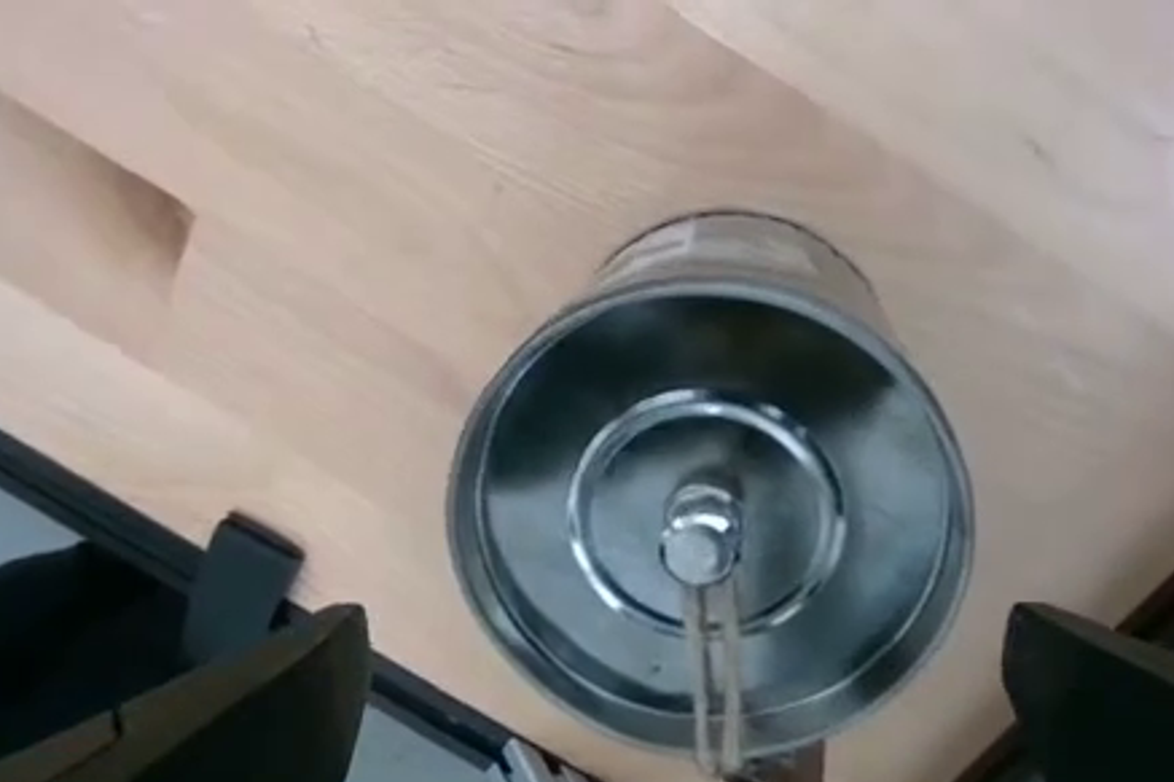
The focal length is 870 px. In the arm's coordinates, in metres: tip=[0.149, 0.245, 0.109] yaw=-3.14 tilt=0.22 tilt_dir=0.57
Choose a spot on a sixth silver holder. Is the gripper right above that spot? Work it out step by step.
Sixth silver holder: at (713, 482)
Going straight down, the gripper lands at: (692, 583)
Offset right in the image ≈ 0.001 m
Offset up in the image ≈ 0.012 m
Image right, in the arm's axes = (cos(yaw), sin(yaw)) = (cos(-3.14), sin(-3.14)) = (-1.000, -0.002)
Image up, in the arm's axes = (-sin(yaw), cos(yaw)) = (0.002, -1.000)
Move = offset right × image right + offset up × image up = 0.001 × (-1.000, -0.002) + 0.012 × (0.002, -1.000) = (-0.001, -0.012) m
New position = tip + move = (0.149, 0.245) + (-0.001, -0.012) = (0.148, 0.233) m
Distance to move = √((-0.001)² + (-0.012)²) = 0.012 m
Lined up (within 0.02 m)? 0.012 < 0.02, so yes
